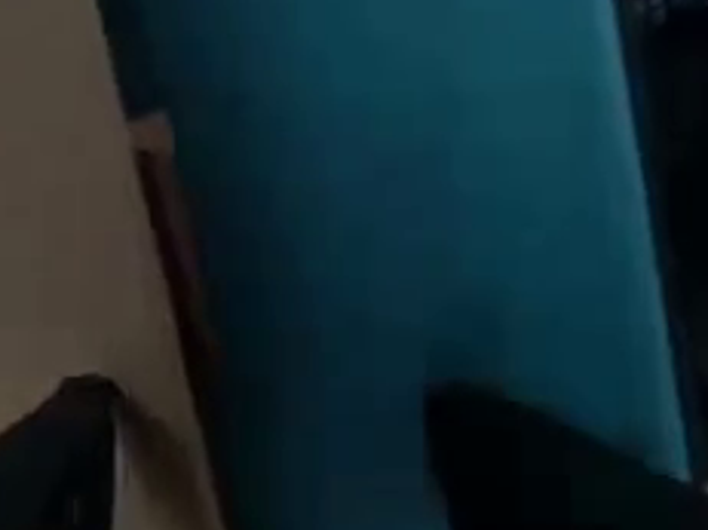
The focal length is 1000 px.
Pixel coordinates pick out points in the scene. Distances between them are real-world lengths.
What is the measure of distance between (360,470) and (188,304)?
0.081 ft

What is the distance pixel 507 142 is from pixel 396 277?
0.02 m

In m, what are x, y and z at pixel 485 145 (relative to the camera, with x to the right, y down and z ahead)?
(0.012, -0.011, 0.098)

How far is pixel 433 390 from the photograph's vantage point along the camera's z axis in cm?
10.2

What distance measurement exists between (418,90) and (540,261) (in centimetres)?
2.2

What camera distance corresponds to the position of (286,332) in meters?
0.10

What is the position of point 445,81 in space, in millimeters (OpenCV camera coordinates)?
(8, -17, 95)

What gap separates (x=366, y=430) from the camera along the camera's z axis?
3.98 inches

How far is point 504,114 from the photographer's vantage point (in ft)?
0.32

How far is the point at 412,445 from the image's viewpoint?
0.10 metres

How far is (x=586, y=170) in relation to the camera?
0.10 m

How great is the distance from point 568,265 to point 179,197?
40 mm

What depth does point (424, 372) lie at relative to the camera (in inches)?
4.00

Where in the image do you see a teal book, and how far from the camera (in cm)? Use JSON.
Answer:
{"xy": [378, 151], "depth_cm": 9.4}

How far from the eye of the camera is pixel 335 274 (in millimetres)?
96
